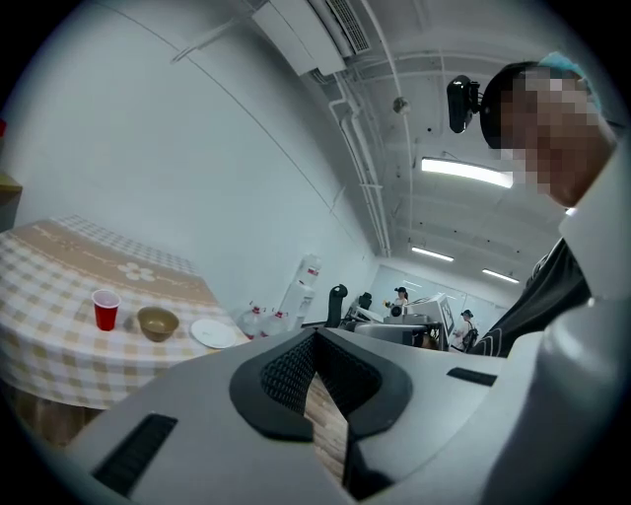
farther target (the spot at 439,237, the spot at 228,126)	the spot at 439,237
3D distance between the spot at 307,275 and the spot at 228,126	1.9 metres
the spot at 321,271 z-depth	2.6 metres
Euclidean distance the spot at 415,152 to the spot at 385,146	0.5 metres
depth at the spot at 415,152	1.8 metres
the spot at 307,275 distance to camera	2.0 metres
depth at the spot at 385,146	1.9 metres
